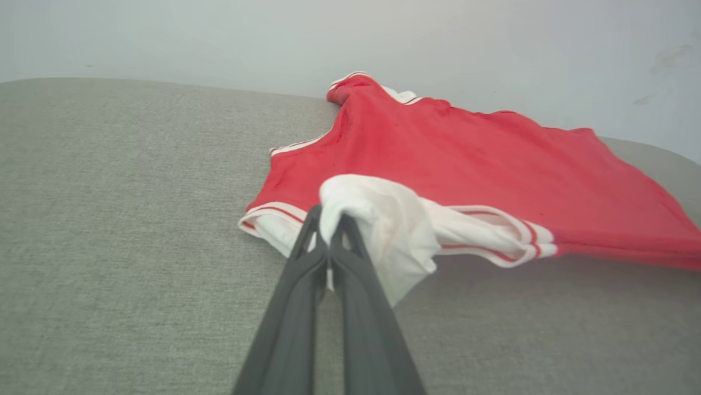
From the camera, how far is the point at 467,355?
Looks like 16.8 cm.
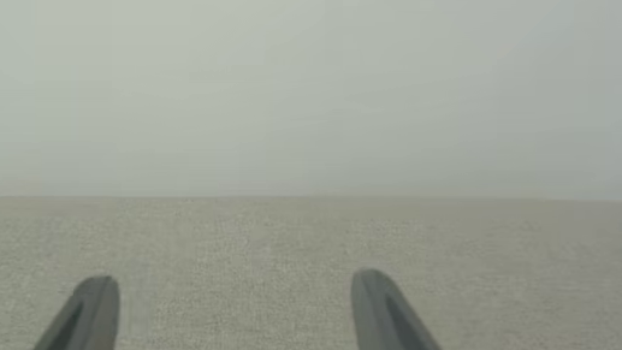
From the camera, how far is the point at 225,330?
Looks like 32.3 cm.
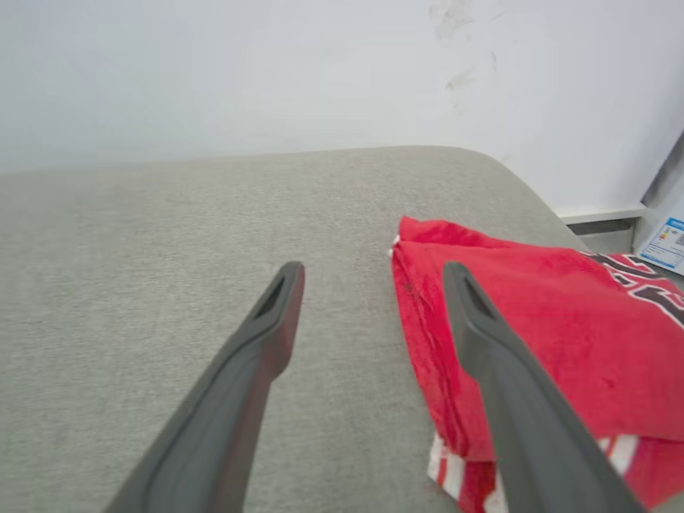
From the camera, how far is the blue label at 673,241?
Looks like 65.1 cm.
